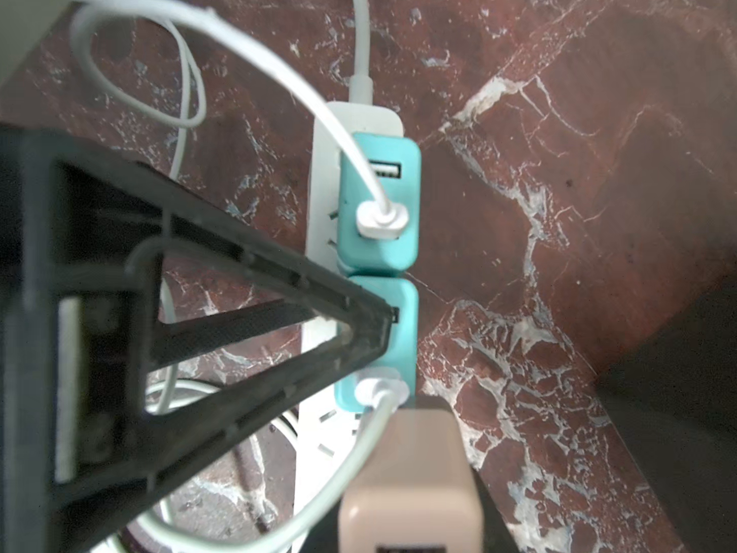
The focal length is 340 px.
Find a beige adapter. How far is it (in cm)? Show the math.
Pixel: (412, 529)
Endpoints: (341, 503), (480, 503)
Apparent size = 480 - 341 = 139 px
Real size: about 2.6 cm
Depth = focal length * real size / apparent size = 340 * 2.6 / 139 = 6.4 cm
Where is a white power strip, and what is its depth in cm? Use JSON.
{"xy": [327, 426], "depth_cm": 14.1}
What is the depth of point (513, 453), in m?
0.182
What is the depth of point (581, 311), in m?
0.187
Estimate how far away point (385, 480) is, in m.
0.066
